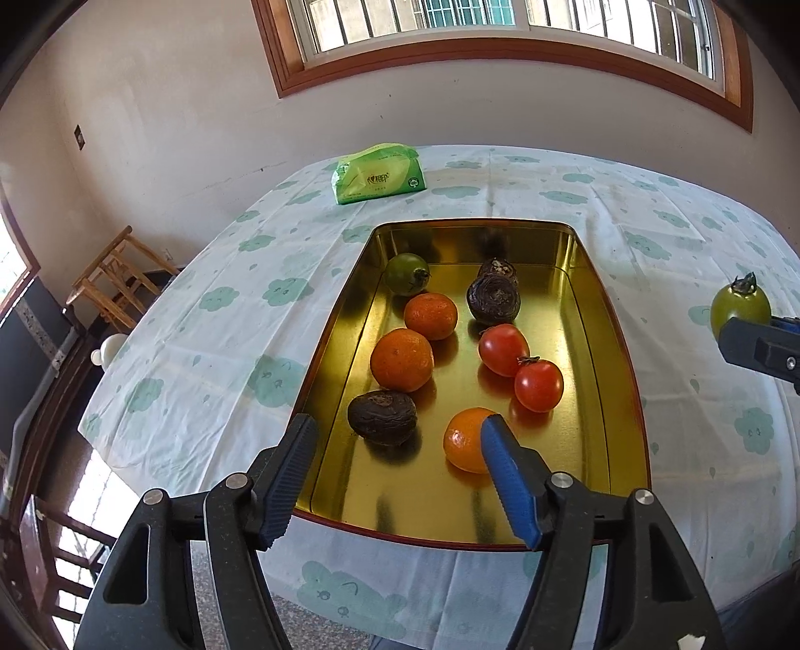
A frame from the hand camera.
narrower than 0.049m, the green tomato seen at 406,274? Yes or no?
Yes.
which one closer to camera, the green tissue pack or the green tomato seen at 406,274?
The green tomato.
